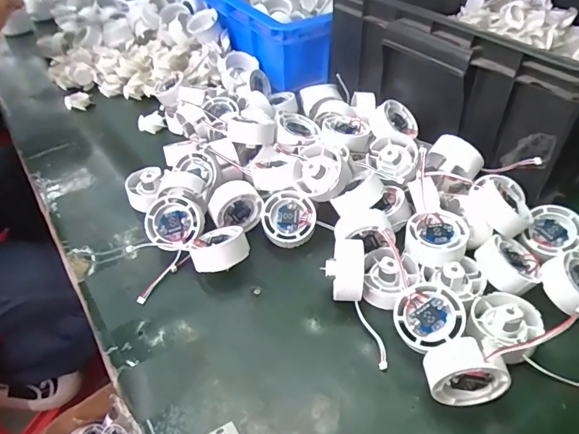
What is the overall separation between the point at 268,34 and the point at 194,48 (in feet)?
0.582

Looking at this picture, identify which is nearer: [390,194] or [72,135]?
[390,194]

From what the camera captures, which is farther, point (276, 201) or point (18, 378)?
point (18, 378)

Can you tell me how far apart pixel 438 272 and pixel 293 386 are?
168 mm

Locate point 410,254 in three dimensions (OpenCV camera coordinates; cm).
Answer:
(11.4, 3.5, 41.0)

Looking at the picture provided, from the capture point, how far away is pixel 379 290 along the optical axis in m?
0.388

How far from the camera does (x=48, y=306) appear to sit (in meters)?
0.756

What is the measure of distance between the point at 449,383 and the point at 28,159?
1.873 ft

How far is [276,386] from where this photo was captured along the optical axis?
0.341 meters

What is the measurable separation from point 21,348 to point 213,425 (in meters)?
0.673

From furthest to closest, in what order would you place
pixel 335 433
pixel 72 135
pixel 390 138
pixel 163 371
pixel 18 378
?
1. pixel 18 378
2. pixel 72 135
3. pixel 390 138
4. pixel 163 371
5. pixel 335 433

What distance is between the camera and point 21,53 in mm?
901

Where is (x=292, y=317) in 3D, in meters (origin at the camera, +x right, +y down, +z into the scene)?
(0.003, 0.089, 0.388)

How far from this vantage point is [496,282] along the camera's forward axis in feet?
1.257

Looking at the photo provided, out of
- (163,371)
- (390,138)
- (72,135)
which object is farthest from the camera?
(72,135)

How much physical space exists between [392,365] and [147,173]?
0.336 meters

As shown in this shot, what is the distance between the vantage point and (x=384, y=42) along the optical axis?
50.8cm

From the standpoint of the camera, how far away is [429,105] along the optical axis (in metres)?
0.588

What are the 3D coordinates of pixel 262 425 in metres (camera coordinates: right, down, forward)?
(-0.020, 0.153, 0.319)

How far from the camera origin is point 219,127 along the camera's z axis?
1.791 ft

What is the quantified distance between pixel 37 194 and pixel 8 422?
0.620 meters

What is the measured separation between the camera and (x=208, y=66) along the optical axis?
70.2 cm

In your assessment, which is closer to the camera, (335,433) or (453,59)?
(335,433)
